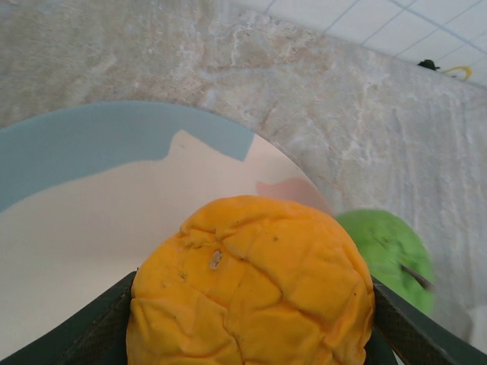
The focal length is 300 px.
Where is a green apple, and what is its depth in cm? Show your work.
Pixel: (394, 254)
Edge pixels: (365, 209), (430, 310)
Apparent size = √((430 − 365)² + (310 − 209)²) = 120 px
Physical size ≈ 6.0 cm
Depth = focal length × physical size ÷ apparent size = 300 × 6.0 ÷ 120 = 15.0 cm
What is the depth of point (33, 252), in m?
0.12
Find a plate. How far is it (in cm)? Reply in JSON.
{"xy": [103, 179], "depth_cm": 14.7}
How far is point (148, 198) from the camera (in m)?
0.15
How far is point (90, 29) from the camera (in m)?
0.17
